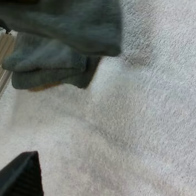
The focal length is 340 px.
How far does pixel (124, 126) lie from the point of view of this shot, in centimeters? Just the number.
44.2
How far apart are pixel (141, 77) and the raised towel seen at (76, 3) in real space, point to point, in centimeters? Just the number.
16.4
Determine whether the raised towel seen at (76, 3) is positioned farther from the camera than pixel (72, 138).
Nope
